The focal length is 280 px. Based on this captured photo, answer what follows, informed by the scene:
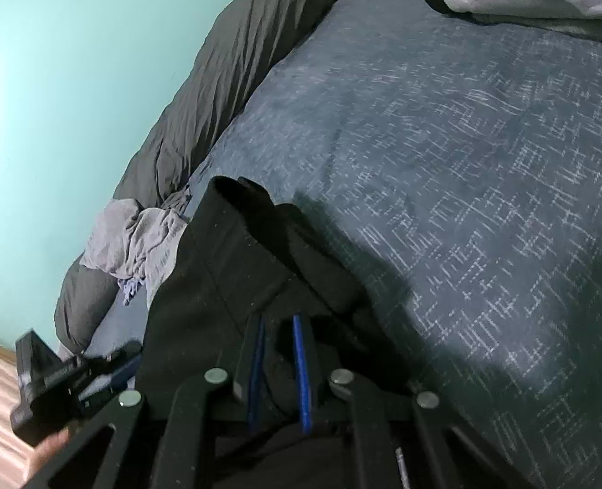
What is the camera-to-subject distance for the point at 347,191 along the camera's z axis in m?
0.23

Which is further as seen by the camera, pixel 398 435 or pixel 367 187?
pixel 367 187

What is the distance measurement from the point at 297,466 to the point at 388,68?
0.36 m

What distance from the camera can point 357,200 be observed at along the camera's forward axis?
21.1 cm

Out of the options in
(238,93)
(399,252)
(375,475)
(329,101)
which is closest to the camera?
(375,475)

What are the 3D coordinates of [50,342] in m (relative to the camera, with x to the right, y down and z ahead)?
(-1.634, 0.644, 1.198)

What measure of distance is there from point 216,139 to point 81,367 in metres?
0.64

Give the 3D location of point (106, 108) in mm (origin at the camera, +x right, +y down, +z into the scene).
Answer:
(-732, -535, 789)

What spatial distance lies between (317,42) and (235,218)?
52.8 cm

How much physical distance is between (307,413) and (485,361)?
0.09m

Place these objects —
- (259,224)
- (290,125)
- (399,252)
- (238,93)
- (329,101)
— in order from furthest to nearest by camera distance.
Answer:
(238,93) → (290,125) → (329,101) → (259,224) → (399,252)

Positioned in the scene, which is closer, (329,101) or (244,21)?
(329,101)

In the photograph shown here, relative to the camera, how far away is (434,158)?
6.55 inches

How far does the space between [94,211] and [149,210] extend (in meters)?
0.57

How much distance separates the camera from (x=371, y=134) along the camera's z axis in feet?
0.76

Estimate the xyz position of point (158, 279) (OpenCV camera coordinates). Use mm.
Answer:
(-283, 69, 504)

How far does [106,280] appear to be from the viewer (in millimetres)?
772

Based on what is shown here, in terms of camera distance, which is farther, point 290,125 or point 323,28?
point 323,28

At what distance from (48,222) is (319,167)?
1.34m

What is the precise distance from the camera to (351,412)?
6.4 centimetres

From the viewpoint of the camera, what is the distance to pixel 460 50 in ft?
0.59

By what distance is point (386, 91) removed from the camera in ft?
0.80

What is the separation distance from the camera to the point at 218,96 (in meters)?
0.63
